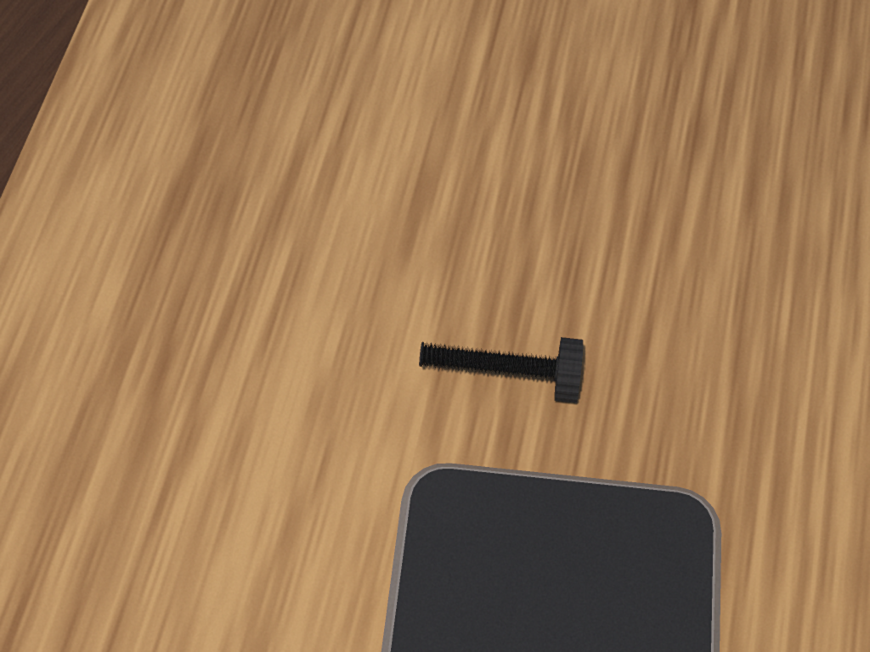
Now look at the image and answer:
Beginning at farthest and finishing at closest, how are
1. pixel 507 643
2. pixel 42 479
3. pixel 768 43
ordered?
pixel 768 43 → pixel 42 479 → pixel 507 643

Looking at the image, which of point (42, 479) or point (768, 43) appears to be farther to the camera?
point (768, 43)

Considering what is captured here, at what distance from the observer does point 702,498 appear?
30.6cm

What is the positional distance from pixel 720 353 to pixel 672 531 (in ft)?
0.17

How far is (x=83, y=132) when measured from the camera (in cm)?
36.3

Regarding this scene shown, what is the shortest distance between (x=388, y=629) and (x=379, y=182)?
0.381ft

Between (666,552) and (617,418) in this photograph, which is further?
(617,418)

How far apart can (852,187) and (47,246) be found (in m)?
0.20

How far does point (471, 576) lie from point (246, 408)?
0.07 metres

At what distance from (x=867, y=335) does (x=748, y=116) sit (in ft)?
0.22

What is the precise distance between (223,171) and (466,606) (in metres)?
0.13

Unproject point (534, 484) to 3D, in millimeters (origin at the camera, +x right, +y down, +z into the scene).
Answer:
(21, 34, 307)

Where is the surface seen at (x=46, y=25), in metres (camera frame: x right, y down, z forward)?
(-0.104, -0.081, 0.383)

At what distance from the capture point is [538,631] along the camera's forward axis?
11.47 inches

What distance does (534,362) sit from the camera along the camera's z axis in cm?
32.0

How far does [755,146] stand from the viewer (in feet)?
1.18

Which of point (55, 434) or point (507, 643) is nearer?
point (507, 643)

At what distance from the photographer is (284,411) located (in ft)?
1.06

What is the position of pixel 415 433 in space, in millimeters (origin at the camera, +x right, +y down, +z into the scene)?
(-4, 24, 322)

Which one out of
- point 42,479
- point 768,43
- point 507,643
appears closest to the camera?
point 507,643

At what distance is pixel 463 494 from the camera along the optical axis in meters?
0.31

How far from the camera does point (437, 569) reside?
29.8cm

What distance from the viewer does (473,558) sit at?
29.9 centimetres
